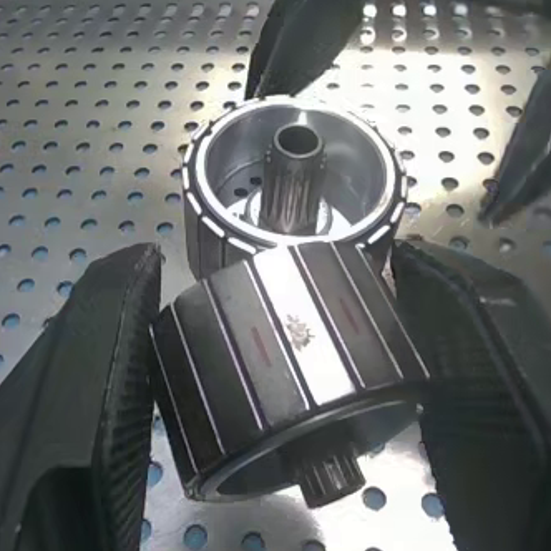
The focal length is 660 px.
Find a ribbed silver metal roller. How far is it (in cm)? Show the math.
Location: (279, 160)
Edge pixels: (185, 193), (400, 169)
Size in pixels = √((400 - 185)² + (193 - 169)²) = 216 px
Actual size ≈ 3.6 cm
Depth = focal length × actual size / size in pixels = 660 × 3.6 / 216 = 11.0 cm
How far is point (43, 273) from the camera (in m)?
0.232
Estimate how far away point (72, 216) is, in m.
0.250
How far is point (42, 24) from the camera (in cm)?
35.8
